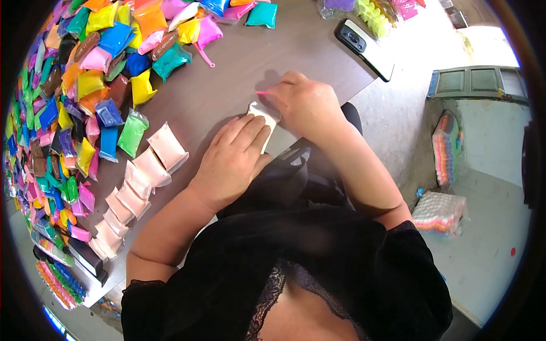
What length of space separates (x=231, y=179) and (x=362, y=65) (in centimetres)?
35.9

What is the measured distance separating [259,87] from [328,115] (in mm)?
129

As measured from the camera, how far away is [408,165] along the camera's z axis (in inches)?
49.28

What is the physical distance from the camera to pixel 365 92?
1.050 meters

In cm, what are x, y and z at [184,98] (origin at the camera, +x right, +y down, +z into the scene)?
(-14.4, -11.1, 25.0)

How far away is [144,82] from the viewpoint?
20.6 cm

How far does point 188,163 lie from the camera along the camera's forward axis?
27.4cm

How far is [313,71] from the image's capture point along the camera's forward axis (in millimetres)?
287

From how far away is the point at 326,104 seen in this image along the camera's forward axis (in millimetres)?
210

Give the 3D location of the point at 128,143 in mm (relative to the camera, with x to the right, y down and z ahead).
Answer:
(-248, -38, 230)

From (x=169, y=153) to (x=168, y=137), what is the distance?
2.6 centimetres

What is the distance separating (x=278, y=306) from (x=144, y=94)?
1.146ft

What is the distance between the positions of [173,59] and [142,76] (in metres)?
0.060

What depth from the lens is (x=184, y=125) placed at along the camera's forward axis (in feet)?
0.850

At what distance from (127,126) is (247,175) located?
23.3cm

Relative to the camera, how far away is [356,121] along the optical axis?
18.86 inches

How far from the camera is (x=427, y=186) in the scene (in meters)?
1.442

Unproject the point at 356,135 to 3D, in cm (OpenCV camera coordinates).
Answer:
(12.5, -4.3, 23.2)
